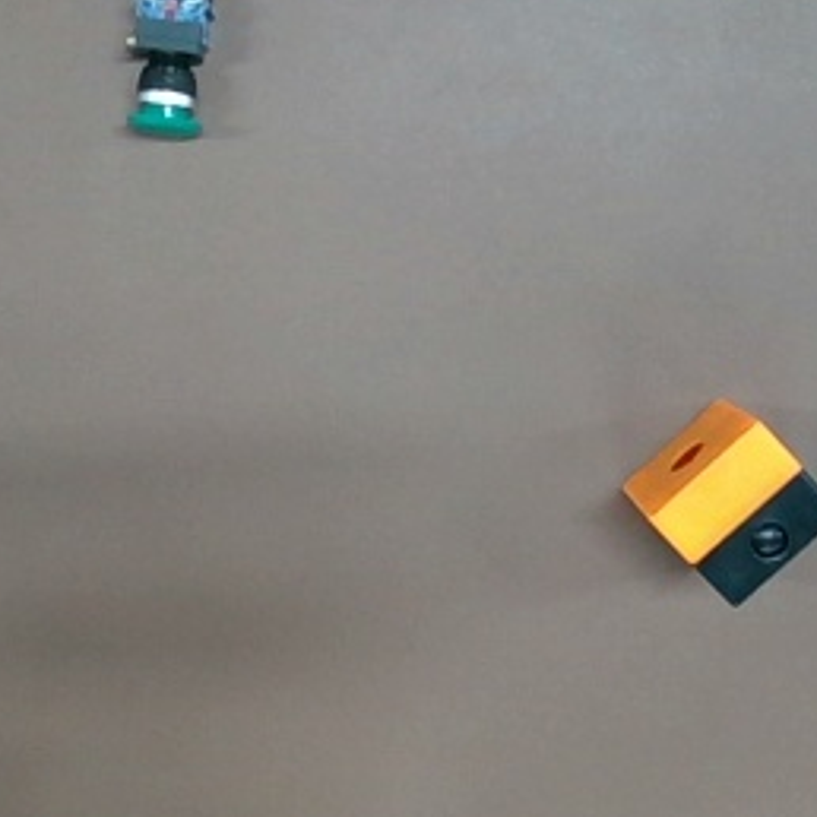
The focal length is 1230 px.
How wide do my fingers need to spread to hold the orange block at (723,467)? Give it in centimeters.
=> roughly 7.0 cm
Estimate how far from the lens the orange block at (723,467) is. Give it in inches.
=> roughly 23.4 in
